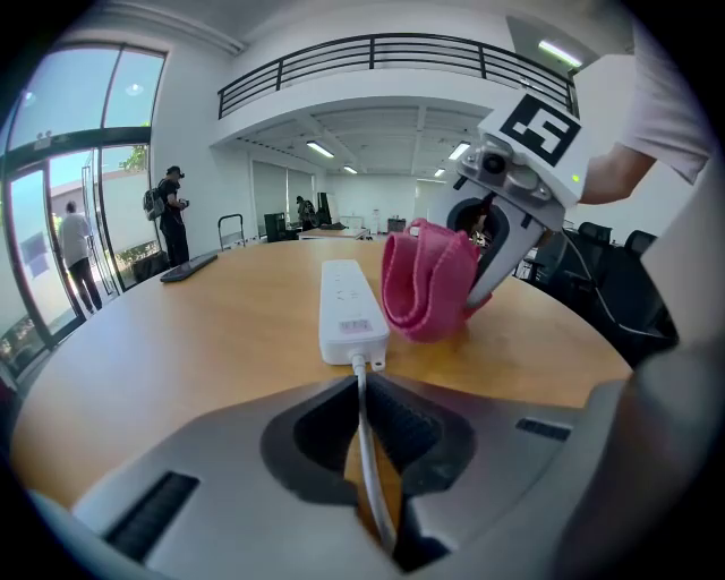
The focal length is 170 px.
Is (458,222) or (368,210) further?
(368,210)

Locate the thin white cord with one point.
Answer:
[365,429]

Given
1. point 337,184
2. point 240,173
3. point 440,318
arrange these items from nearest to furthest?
point 440,318 < point 240,173 < point 337,184

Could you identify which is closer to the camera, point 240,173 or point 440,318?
point 440,318

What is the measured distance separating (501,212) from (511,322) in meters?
0.17

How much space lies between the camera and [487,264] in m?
0.11

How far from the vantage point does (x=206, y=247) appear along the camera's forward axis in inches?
89.87

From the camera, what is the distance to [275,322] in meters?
0.17

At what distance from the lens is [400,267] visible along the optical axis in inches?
3.90

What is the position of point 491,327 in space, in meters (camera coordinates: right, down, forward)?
(0.164, 0.050, 0.188)

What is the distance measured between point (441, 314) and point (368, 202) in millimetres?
5264

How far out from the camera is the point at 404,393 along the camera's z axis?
78 millimetres

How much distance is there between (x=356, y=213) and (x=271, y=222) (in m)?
2.50

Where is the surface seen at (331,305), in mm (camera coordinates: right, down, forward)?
(-29, 15, 155)

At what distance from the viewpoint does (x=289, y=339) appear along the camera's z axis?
0.15m

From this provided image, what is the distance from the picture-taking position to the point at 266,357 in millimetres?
131

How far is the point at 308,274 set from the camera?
29.8 centimetres

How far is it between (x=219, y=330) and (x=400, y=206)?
206.60 inches
